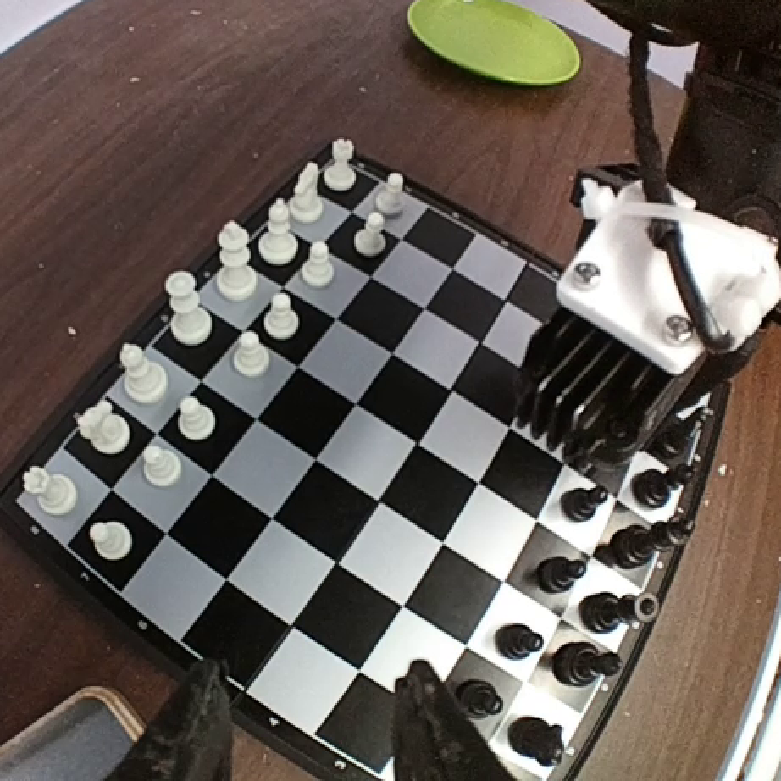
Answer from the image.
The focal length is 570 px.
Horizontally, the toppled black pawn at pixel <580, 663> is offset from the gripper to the right.
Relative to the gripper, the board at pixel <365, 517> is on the right.
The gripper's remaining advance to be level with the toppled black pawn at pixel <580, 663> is 7.1cm.
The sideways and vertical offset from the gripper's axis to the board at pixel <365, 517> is 2.2cm right and 5.6cm down.
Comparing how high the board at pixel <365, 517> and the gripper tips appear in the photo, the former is higher.
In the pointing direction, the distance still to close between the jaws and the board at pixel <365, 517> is 12.7cm.
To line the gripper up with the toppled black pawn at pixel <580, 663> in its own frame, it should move 10.9cm right and 9.4cm down.
